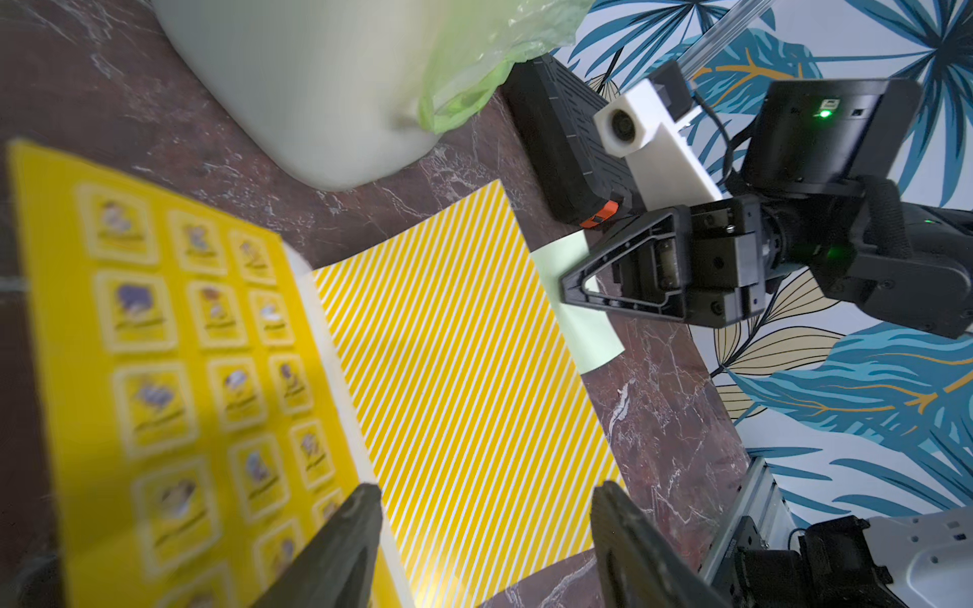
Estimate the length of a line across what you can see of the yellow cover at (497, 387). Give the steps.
Physical span ~ 11.7 cm
Edges: (365, 442), (571, 357)
Span in pixels = sqrt((571 - 365)**2 + (442 - 357)**2) = 223 px
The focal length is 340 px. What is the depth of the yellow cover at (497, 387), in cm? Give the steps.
Depth = focal length * physical span / span in pixels = 340 * 11.7 / 223 = 17.8 cm
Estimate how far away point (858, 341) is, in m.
0.568
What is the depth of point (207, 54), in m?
0.218
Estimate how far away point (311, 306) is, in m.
0.194
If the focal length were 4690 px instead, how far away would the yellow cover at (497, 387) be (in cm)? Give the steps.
Depth = focal length * physical span / span in pixels = 4690 * 11.7 / 223 = 246.1 cm
